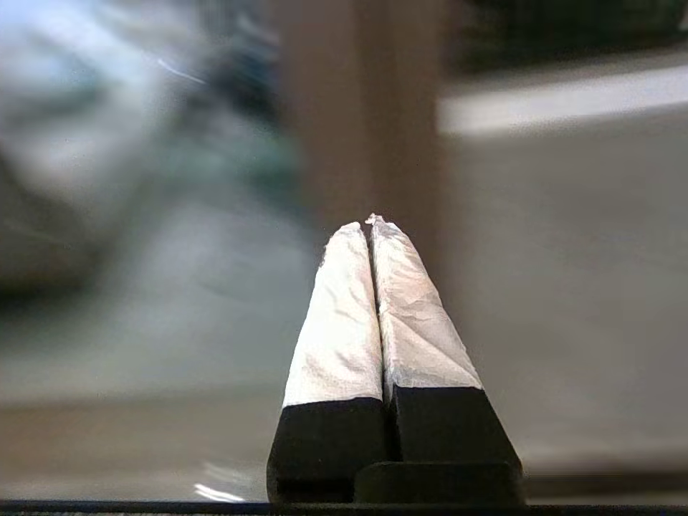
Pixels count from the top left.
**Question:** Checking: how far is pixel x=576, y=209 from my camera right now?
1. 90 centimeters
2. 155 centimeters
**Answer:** 2

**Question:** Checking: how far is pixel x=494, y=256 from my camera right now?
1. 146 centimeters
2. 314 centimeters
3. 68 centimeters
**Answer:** 1

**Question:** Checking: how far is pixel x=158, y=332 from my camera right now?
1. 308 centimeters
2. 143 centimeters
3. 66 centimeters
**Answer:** 2

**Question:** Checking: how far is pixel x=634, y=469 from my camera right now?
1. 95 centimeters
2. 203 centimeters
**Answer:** 1

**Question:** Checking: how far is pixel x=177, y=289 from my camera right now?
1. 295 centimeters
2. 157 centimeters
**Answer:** 2

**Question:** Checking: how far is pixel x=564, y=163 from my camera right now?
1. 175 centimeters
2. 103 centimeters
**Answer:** 1

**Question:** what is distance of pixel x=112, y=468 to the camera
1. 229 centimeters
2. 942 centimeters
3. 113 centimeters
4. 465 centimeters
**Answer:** 3

